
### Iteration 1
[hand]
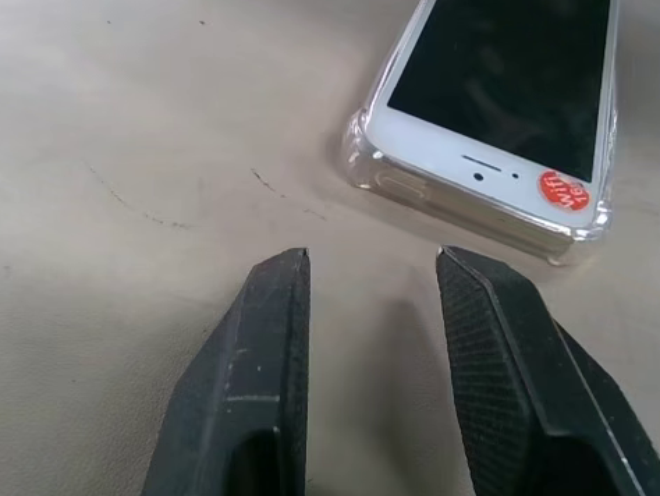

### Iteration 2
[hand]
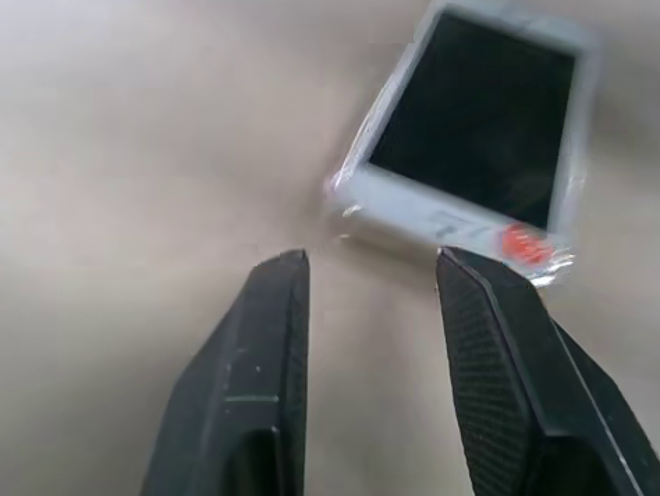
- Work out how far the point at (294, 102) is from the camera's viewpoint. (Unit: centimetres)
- 15.5 cm
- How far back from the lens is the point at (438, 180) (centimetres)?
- 13.8 cm
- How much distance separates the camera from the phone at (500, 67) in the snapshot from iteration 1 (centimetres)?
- 14.0 cm
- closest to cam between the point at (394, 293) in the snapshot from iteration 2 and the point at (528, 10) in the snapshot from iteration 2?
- the point at (394, 293) in the snapshot from iteration 2
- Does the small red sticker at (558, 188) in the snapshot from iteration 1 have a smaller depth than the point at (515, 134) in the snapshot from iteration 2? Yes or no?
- yes
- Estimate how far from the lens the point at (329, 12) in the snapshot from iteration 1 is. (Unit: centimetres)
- 15.8 cm
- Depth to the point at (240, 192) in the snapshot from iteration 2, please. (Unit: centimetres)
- 13.2 cm
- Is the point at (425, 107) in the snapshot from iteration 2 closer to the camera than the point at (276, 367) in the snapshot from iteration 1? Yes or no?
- no
